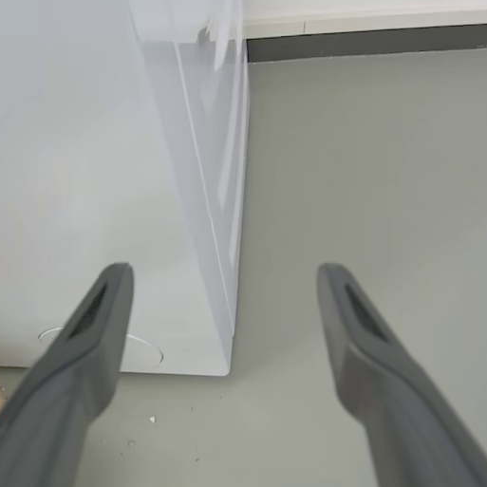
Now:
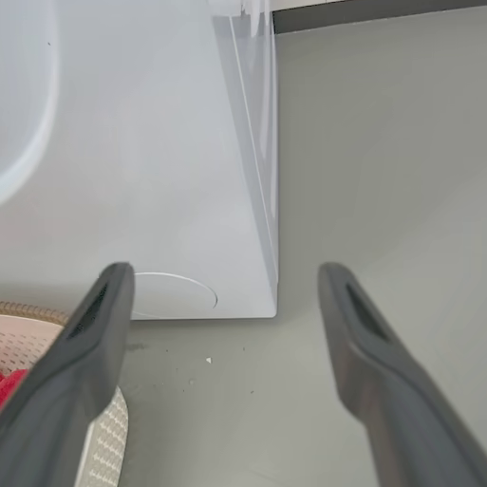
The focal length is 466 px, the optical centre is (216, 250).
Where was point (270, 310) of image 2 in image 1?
[221, 368]
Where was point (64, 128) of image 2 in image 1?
out of view
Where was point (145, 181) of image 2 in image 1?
[74, 231]
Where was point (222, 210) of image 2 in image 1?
[166, 266]
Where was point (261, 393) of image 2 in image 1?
[209, 460]
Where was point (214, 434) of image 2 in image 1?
out of view
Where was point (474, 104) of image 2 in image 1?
[450, 151]
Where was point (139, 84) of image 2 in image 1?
[58, 125]
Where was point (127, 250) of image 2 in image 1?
[59, 301]
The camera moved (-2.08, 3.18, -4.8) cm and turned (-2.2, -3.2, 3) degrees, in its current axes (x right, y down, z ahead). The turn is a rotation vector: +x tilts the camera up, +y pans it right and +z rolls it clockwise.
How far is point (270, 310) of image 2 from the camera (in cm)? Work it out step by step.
Same point in image 1: (221, 368)
Lens distortion: small
With the camera's turn undone = (221, 368) rotated by (2.2, 3.2, -3) degrees = (253, 348)
Disparity in y = 348 - 310 = 38 px
Pixels from centre = 348 - 250 = 98 px
Depth = (focal length * move down - pixels from centre * move ahead) / disparity = (466 * 3.18 - 98 * (-4.8)) / 38 = (1481.88 - (-470.4)) / 38 = 1952.28 / 38 = 51.4 cm
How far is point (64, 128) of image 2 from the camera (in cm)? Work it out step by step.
Same point in image 1: out of view, so can't triangulate
Depth by eye: about 29.9 cm
